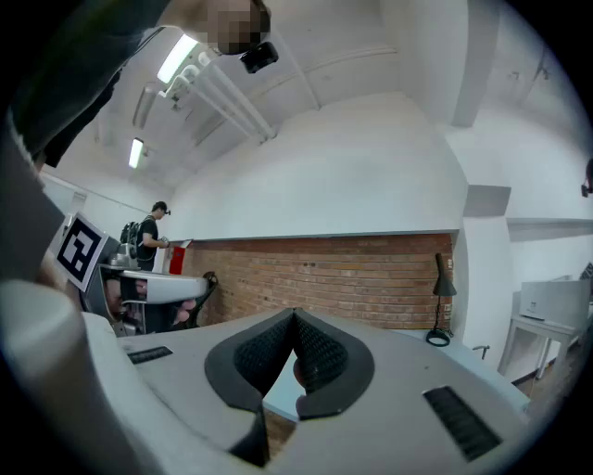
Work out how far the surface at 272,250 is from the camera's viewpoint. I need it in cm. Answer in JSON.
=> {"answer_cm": 136}
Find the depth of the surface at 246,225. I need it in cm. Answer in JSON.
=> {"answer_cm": 140}
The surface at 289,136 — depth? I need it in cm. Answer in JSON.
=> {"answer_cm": 144}
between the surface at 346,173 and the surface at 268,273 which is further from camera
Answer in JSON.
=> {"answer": "surface at 268,273"}
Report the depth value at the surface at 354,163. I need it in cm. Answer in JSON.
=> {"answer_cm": 102}
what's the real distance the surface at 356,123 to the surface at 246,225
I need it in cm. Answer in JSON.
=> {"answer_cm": 153}
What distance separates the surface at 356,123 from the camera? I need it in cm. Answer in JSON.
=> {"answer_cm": 110}
